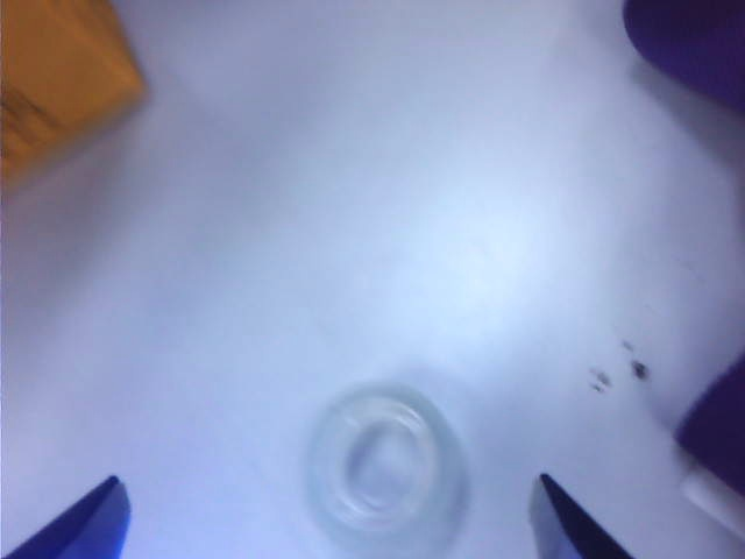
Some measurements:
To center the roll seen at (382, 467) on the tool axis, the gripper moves 0.3 inches right and 2.4 inches down.
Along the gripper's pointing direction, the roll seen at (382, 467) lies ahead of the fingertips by 2.0 inches.
